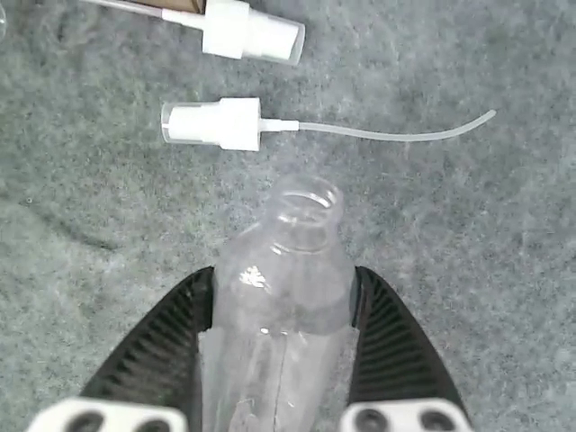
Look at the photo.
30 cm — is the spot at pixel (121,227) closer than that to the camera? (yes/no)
Yes
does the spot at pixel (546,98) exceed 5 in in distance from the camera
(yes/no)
Yes
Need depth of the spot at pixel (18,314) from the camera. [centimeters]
20.3 cm
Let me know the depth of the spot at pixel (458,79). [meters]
0.202 m
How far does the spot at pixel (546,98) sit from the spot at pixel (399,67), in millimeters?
78 mm
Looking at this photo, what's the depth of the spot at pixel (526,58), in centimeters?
20.2 cm
